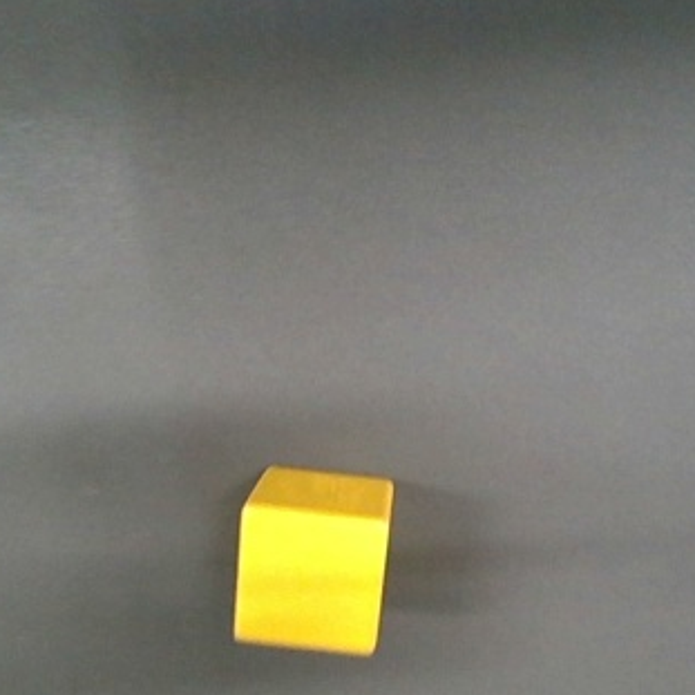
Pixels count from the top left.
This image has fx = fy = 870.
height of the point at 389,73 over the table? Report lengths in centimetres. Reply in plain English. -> Its height is 0.0 centimetres.
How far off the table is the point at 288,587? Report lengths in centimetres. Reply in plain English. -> It's 5.4 centimetres up.
